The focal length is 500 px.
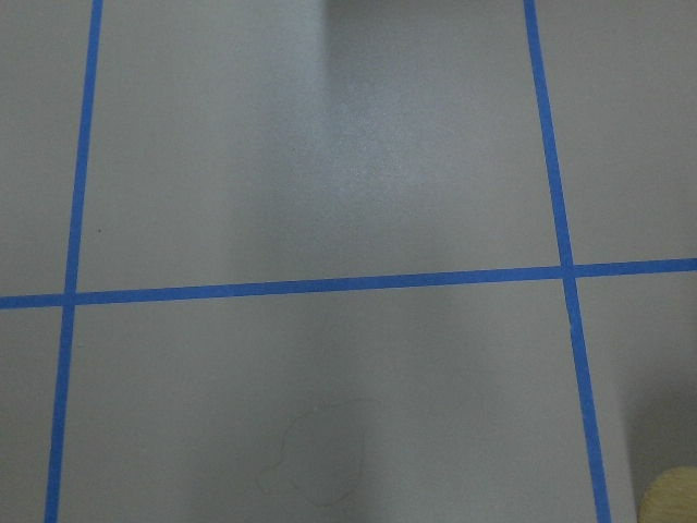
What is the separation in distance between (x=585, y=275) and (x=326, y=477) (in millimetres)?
252

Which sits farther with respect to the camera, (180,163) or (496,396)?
(180,163)

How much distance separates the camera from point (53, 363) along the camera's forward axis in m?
0.397

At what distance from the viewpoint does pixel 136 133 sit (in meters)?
0.439

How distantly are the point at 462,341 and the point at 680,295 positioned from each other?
0.566 ft

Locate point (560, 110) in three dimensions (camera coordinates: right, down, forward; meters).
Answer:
(0.179, -0.127, 0.427)

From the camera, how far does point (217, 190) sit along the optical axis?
1.390 ft

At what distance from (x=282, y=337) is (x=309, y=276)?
53 mm

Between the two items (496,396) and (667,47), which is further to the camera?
(667,47)

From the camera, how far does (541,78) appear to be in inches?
17.11

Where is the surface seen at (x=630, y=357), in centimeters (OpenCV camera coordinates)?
(21.2, 7.4, 38.0)

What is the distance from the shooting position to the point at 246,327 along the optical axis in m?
0.397

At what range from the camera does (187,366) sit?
392 millimetres

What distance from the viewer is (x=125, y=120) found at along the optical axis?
1.451ft

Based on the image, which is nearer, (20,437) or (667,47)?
(20,437)

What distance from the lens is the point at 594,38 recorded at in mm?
441

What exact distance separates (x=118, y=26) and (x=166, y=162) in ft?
0.485

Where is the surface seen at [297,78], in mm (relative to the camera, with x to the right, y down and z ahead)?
(-46, -160, 444)

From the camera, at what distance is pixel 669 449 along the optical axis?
1.194 ft

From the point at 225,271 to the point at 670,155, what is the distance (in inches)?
14.85

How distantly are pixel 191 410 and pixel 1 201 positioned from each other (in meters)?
0.247
